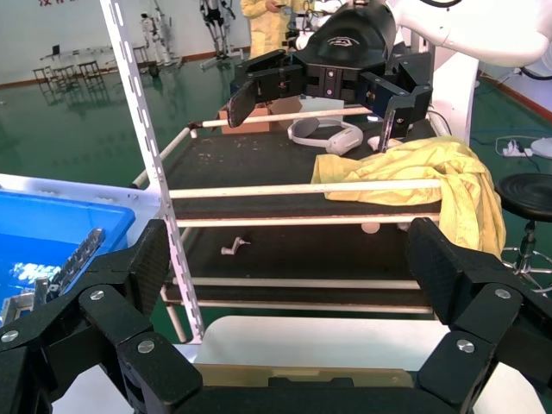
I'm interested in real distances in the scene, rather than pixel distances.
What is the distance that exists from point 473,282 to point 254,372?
60.3 cm

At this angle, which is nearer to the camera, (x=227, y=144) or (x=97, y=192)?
(x=97, y=192)

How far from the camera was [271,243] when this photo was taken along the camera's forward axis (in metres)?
1.566

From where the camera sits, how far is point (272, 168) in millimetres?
1366

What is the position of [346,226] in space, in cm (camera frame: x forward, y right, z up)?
(161.9, 30.0, -8.4)

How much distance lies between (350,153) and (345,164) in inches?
5.72

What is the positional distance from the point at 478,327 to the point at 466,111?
2.842 m

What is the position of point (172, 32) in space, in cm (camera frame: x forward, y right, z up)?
(649.3, -181.2, 304.3)

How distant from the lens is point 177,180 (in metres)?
1.377

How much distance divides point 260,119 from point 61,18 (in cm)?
556.4

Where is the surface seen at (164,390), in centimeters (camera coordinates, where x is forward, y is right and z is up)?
(7.2, -2.2, -3.6)

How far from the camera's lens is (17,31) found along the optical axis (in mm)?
5596

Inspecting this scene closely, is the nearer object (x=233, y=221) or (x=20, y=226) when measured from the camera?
(x=20, y=226)

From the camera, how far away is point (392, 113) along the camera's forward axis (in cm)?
25.7

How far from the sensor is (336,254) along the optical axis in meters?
1.452

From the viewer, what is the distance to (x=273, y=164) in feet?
4.569

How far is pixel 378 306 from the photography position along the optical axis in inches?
49.04

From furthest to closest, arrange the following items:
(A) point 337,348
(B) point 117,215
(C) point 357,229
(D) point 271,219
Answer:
1. (C) point 357,229
2. (D) point 271,219
3. (A) point 337,348
4. (B) point 117,215

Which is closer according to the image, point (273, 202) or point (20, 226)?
point (20, 226)

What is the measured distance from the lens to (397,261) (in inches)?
53.88

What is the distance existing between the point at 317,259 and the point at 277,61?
1.174 meters

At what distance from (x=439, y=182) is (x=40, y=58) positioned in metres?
6.720

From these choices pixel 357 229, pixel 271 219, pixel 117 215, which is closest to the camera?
pixel 117 215
